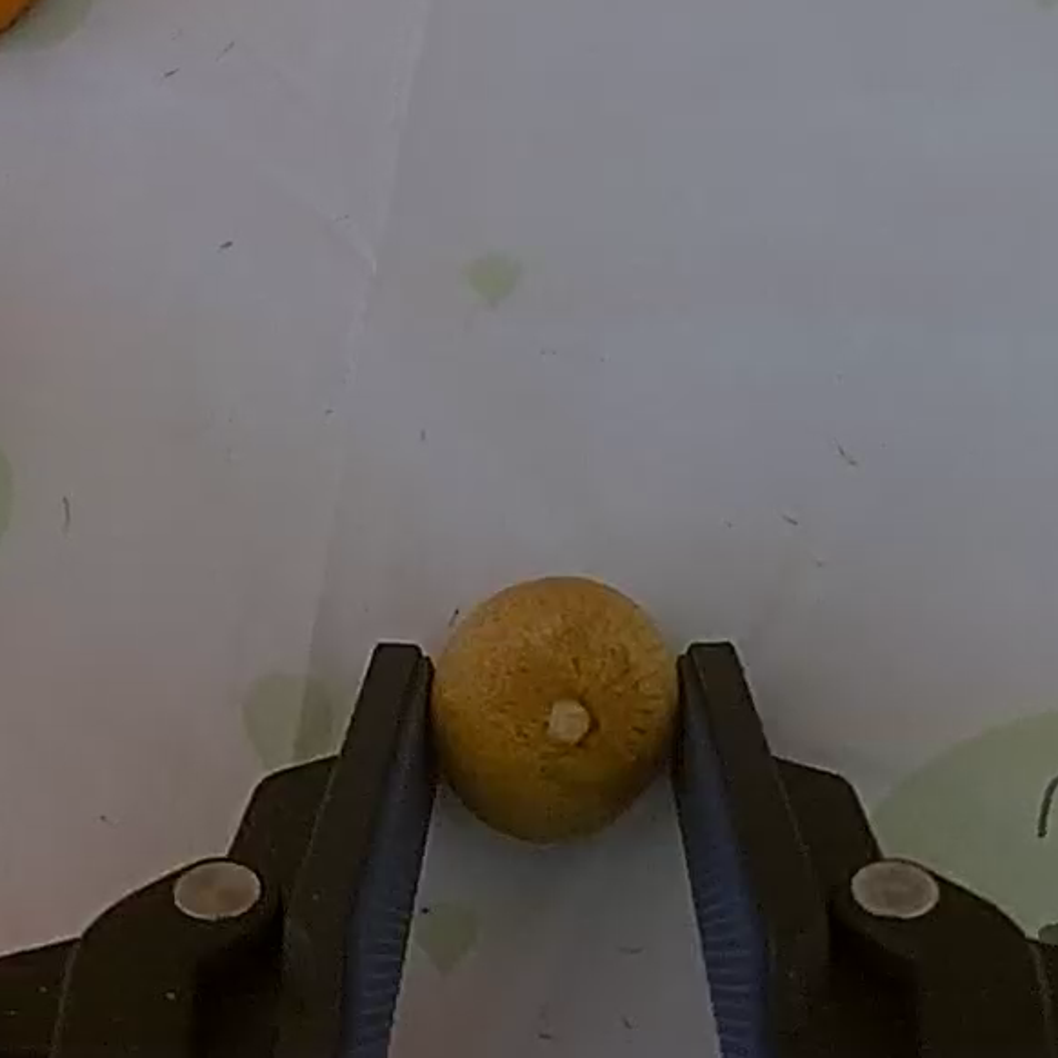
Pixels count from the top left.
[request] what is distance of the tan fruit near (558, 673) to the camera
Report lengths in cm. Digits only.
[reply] 10.8
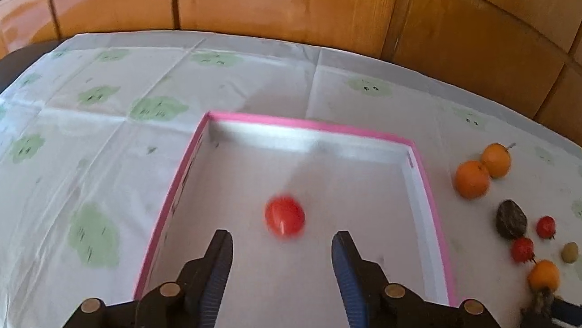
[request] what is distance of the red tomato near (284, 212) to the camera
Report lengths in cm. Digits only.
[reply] 17.5
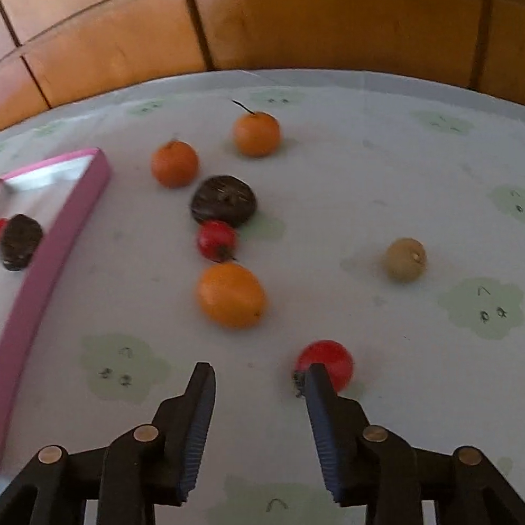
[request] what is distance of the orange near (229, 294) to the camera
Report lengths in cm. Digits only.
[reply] 16.8
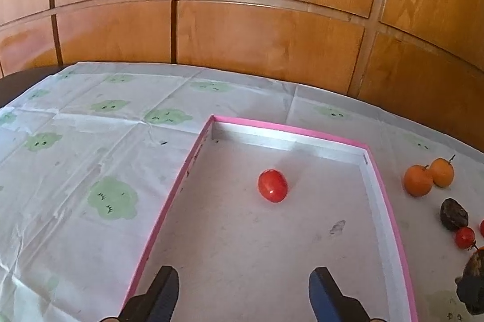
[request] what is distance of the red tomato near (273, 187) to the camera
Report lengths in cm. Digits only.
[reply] 23.8
